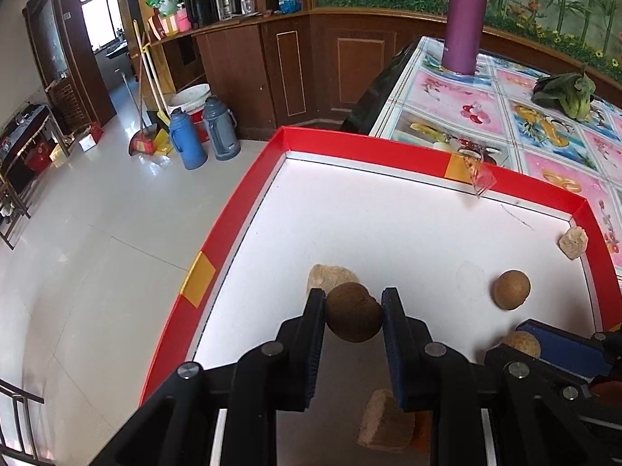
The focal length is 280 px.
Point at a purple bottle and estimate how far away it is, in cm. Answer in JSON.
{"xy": [468, 26], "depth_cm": 33.1}
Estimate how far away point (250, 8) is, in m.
1.05
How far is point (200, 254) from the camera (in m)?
0.12
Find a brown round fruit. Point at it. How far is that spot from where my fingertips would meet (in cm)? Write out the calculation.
Where the fingertips would meet: at (350, 300), depth ≈ 13.1 cm
Brown round fruit: at (353, 312), depth ≈ 10.8 cm
Forward = object depth - fingertip depth = 10.8 - 13.1 = -2.3 cm
Right of the fingertips ≈ 0.1 cm
Down from the fingertips ≈ -0.1 cm
Straight-line distance = √(forward² + right² + down²) = √((-2.3)² + 0.1² + (-0.1)²) = 2.3 cm
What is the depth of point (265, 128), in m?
1.46
